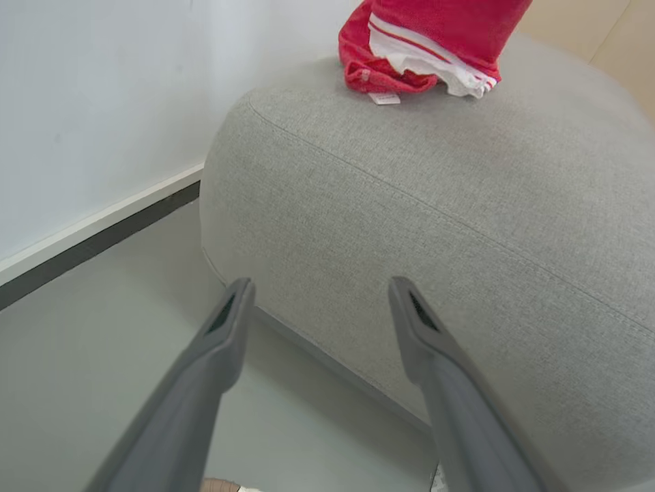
Let me know the depth of the surface at 526,370. (in m) No need to be exact.

0.27

please estimate depth for the surface at 185,68
(in m) No need to be exact.

0.51

Find which of the surface at 565,154 and the grey seat at 456,225 lies farther from the camera. Answer "unknown" if you can't see it.

surface at 565,154

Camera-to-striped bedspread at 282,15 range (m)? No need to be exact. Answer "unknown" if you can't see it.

unknown

